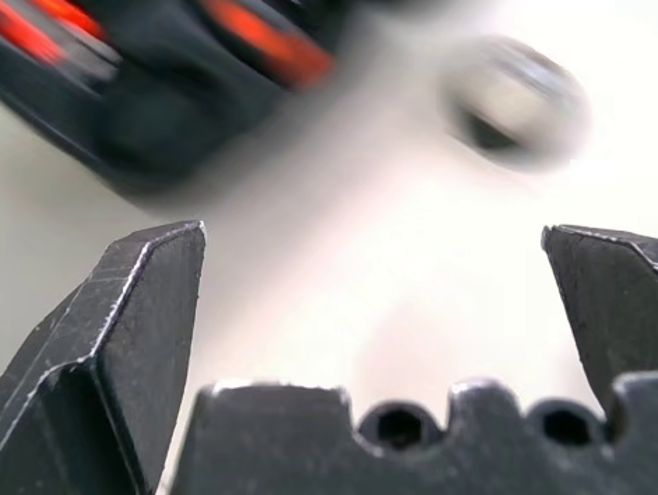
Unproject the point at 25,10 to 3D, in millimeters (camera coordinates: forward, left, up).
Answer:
(221, 122, 95)

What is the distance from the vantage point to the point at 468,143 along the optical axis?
22.2 cm

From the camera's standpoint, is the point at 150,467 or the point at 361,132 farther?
the point at 361,132

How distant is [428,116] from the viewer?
0.739 feet

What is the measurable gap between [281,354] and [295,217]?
5.2 cm

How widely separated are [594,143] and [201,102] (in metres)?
0.158

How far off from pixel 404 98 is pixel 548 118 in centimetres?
6.0

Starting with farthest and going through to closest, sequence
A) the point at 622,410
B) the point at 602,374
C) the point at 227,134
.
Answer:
the point at 227,134, the point at 602,374, the point at 622,410

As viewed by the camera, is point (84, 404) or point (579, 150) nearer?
point (84, 404)

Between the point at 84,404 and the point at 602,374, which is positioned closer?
the point at 84,404

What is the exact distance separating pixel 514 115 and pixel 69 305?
199 millimetres

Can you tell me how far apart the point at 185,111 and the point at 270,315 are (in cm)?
8.4

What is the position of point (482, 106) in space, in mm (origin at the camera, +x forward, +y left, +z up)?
(225, -63, 58)

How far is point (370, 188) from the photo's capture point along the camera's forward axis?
8.50 inches

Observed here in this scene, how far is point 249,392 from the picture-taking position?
0.054 meters

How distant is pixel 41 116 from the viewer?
202 mm

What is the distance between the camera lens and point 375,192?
216 mm

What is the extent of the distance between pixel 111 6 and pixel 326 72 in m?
0.092

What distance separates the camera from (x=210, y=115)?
0.684 feet

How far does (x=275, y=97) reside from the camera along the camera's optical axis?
216 millimetres

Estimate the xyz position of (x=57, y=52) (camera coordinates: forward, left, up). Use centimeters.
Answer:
(21.5, 10.6, 7.6)

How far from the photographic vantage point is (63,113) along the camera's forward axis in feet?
0.669

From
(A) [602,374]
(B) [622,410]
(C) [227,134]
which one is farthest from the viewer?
(C) [227,134]
